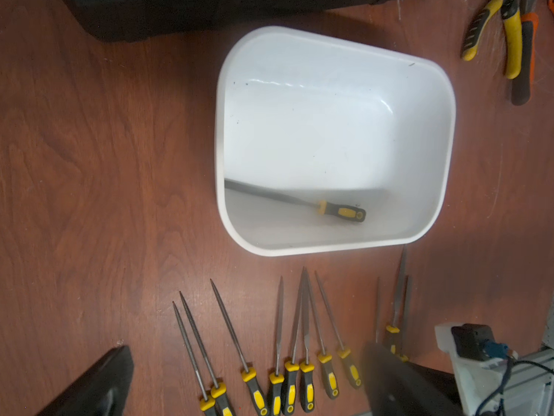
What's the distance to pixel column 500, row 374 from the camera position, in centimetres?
30.9
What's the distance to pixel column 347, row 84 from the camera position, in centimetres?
27.7
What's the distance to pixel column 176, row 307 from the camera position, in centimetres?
24.6
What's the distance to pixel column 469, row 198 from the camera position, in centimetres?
41.6
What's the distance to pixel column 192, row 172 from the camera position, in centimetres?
23.5
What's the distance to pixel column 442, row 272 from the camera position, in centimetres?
41.7
